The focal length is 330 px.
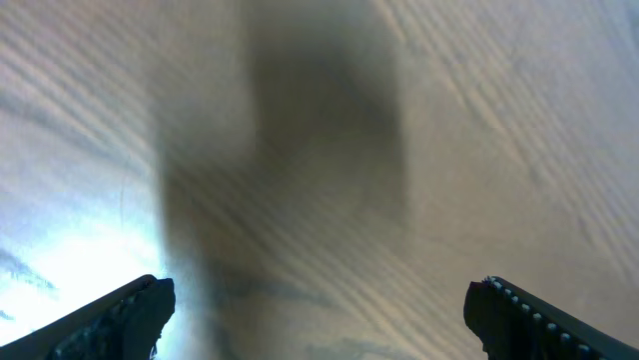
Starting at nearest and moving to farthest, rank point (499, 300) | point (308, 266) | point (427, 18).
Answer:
point (499, 300) < point (308, 266) < point (427, 18)

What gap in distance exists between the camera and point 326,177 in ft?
0.697

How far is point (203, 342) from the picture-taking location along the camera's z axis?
0.596 ft

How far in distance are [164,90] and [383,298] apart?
191 millimetres

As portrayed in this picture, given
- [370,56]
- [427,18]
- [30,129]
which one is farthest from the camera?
[427,18]

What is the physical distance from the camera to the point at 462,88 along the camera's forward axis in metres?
0.260

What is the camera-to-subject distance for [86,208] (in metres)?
0.163

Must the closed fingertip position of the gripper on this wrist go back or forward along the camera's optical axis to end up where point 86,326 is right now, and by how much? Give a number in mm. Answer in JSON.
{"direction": "back", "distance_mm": 30}

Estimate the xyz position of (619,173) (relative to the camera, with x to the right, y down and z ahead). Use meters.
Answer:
(0.314, -0.008, 0.339)

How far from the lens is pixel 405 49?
240mm

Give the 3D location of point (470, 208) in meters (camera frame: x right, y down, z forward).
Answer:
(0.119, 0.022, 0.259)

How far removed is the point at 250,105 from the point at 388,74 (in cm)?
10.4

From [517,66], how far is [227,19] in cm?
24.9

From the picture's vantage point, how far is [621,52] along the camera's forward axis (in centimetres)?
34.6

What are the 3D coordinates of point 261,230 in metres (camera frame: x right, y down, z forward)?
(-0.036, 0.030, 0.195)

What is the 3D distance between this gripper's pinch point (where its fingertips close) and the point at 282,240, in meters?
0.107

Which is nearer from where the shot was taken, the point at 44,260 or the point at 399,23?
the point at 44,260

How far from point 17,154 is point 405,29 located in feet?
0.811

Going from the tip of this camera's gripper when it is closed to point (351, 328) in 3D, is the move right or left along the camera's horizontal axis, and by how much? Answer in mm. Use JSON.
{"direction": "right", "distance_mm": 21}

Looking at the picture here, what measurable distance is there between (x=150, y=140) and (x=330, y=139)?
10.7cm

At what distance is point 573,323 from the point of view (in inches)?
2.65

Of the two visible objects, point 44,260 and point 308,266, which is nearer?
point 44,260

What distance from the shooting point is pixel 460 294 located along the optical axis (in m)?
0.252

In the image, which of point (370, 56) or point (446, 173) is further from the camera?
point (446, 173)

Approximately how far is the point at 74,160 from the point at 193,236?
7.0 centimetres

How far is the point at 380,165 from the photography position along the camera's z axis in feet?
0.750

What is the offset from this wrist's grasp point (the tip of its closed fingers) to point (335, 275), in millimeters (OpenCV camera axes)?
(10, 28, 118)
